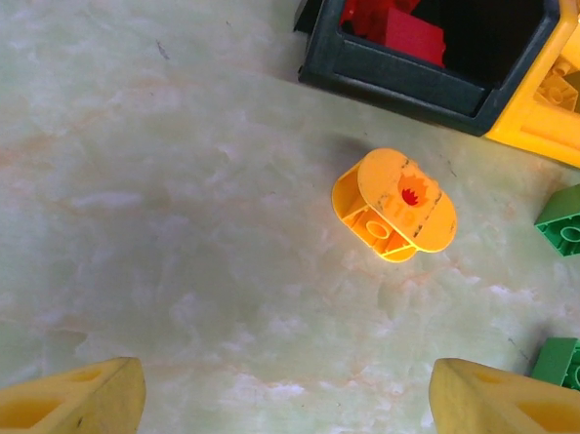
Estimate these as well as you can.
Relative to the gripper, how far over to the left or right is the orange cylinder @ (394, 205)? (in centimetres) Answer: Right 5.3cm
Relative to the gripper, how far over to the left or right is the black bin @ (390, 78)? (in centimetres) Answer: Right 5.3cm
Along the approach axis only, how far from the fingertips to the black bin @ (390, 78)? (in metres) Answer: 0.150m
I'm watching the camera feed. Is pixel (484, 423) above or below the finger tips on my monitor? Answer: Below
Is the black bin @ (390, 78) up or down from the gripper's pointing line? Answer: Up
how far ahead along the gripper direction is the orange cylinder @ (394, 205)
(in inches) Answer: 4.2in
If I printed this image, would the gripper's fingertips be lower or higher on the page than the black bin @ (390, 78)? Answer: Lower
